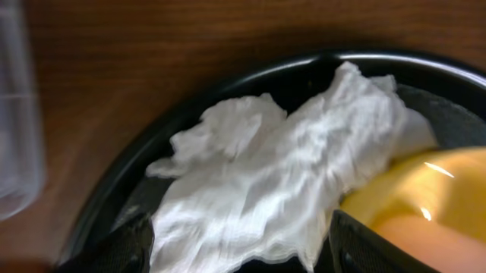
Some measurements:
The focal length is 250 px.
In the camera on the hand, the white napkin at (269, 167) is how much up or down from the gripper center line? You need 0.7 centimetres up.
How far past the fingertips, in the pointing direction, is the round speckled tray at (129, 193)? About 5.1 centimetres, forward only.
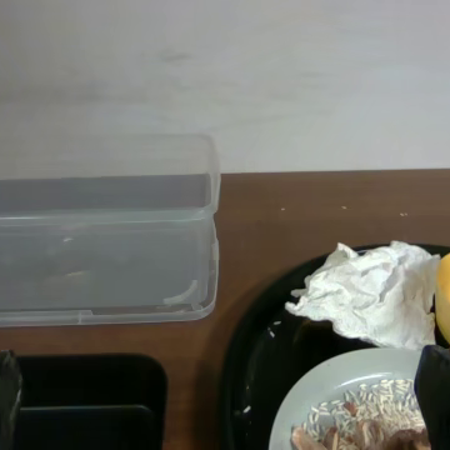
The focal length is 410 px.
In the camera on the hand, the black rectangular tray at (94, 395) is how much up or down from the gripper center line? You need 15.0 centimetres down.
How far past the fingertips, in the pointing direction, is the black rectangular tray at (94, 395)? About 12.3 centimetres, forward only.
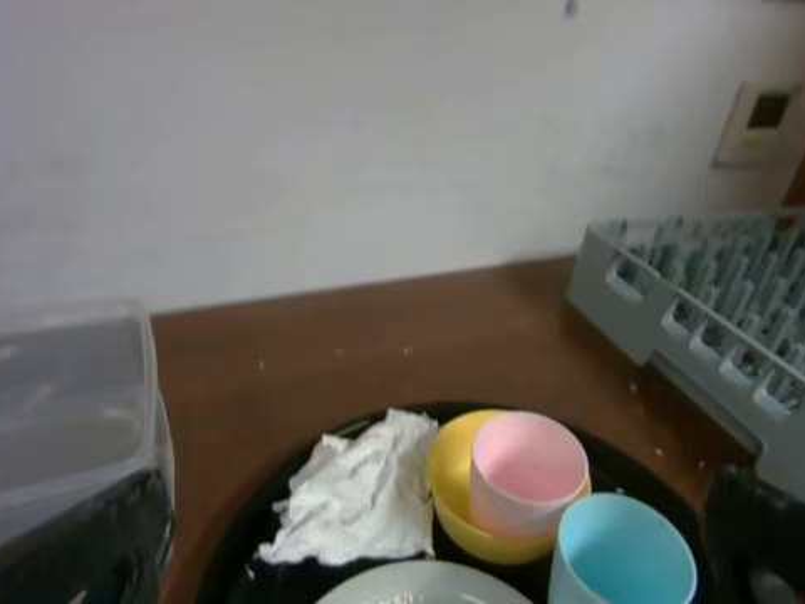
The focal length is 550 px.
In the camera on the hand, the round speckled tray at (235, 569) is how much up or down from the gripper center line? You need 24.4 centimetres down.
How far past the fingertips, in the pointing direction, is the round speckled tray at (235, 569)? About 17.3 centimetres, forward only.
